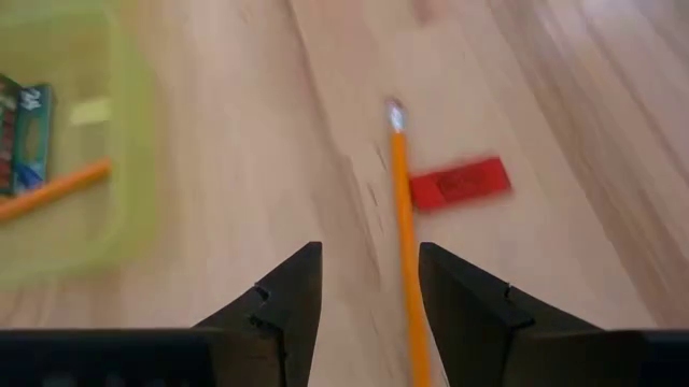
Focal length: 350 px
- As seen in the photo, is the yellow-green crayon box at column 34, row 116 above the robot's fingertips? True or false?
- True.
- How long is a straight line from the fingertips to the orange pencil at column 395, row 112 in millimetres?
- 107 millimeters.
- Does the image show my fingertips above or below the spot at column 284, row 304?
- Above.
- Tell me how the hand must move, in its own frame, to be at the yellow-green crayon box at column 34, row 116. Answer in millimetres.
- 184 millimeters to the left; 30 millimeters up; 103 millimeters forward.
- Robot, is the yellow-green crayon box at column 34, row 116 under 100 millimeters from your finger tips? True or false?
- False.
